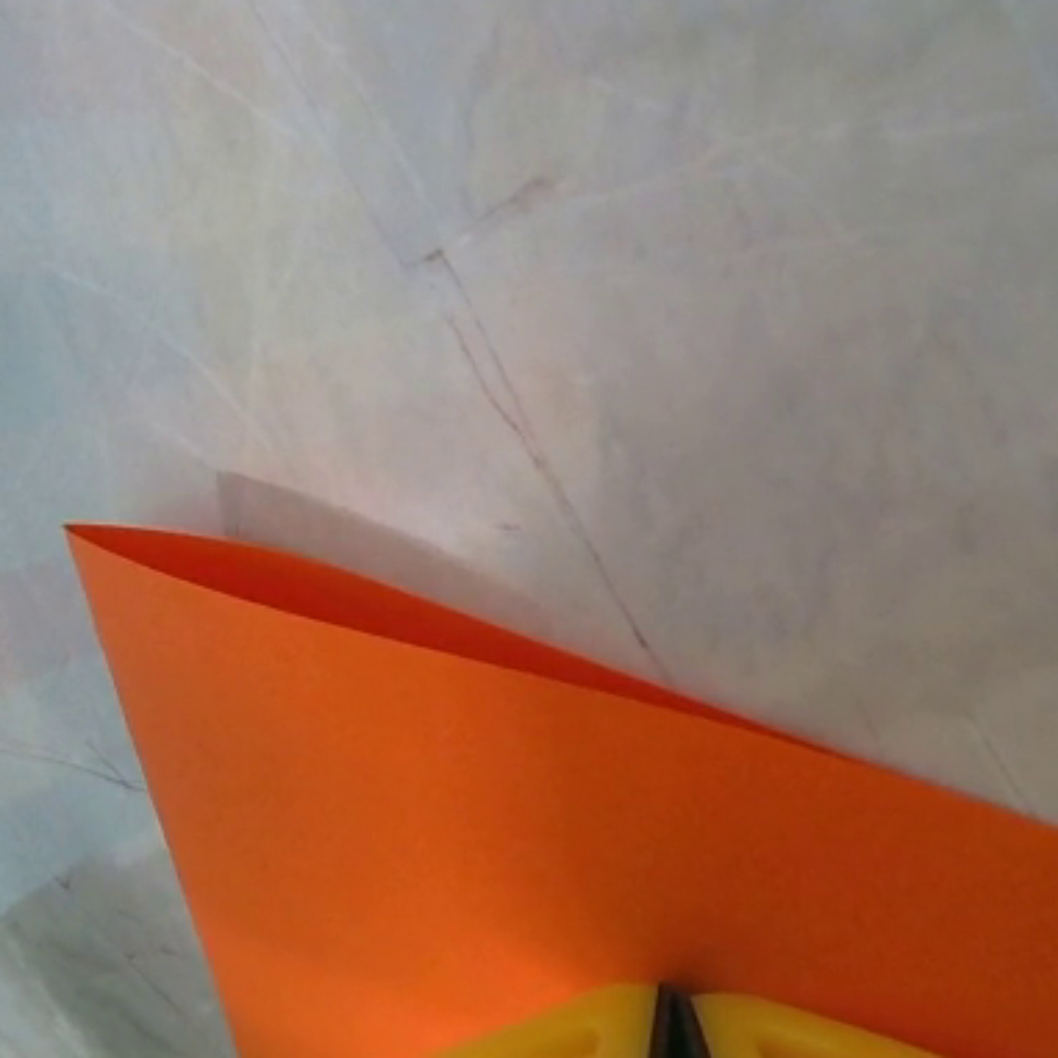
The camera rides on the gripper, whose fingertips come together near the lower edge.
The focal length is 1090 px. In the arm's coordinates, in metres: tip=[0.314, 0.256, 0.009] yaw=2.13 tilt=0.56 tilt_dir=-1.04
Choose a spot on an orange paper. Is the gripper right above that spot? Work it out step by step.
Orange paper: at (442, 826)
Going straight down, the gripper lands at: (687, 1036)
Gap right in the picture ≈ -0.024 m
Gap up in the picture ≈ 0.015 m
Picture right, in the arm's axes = (cos(yaw), sin(yaw)) = (cos(2.13), sin(2.13)) = (-0.531, 0.848)
Picture up, in the arm's axes = (-sin(yaw), cos(yaw)) = (-0.848, -0.531)
Move = gap right × picture right + gap up × picture up = -0.024 × (-0.531, 0.848) + 0.015 × (-0.848, -0.531) = (0.000, -0.028) m
New position = tip + move = (0.314, 0.256) + (0.000, -0.028) = (0.314, 0.228) m
Distance to move = √(0.000² + (-0.028)²) = 0.028 m
Lined up (within 0.02 m)? 0.028 ≥ 0.02, so no
